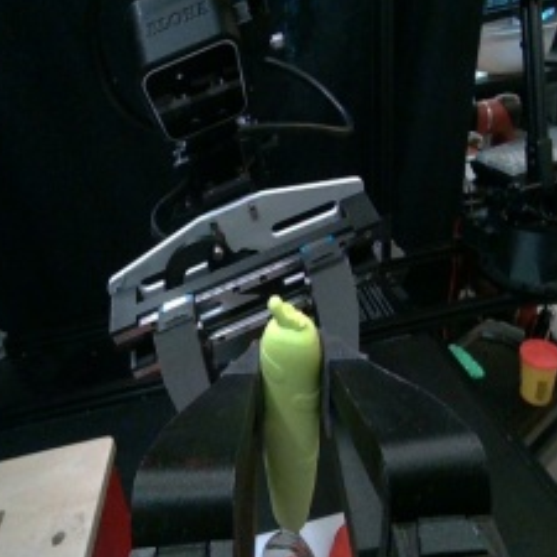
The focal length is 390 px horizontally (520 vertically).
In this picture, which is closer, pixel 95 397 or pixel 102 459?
pixel 102 459

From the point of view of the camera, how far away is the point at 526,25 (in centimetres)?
51.4

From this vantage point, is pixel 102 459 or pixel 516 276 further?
pixel 516 276

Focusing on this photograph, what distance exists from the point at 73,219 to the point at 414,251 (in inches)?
24.64

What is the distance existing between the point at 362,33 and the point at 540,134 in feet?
0.963

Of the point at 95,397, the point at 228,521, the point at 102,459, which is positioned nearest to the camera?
the point at 228,521

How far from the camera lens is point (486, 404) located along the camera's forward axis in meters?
0.466

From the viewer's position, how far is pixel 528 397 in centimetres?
69.4

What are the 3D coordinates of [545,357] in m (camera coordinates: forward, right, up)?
(0.675, 0.473, -0.105)

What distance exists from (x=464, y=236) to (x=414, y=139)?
0.583 feet

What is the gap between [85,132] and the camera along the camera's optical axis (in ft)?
2.022

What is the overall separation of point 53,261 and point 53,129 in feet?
0.555

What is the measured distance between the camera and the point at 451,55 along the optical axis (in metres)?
0.666

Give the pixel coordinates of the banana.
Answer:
[293,417]

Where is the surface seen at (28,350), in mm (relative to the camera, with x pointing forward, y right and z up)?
(666, -433, -94)

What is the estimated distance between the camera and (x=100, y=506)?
283mm

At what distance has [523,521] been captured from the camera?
1.163 feet

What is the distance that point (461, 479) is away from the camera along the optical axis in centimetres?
7.0
